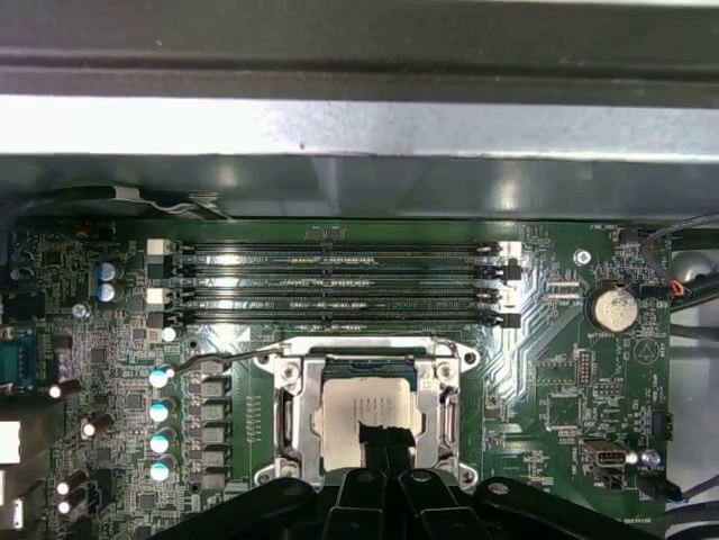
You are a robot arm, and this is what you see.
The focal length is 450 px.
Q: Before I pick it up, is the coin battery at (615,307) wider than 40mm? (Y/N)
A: N
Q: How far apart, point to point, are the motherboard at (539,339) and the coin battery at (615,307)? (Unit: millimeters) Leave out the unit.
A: 37
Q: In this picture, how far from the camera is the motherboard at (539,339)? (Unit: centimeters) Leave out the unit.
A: 21
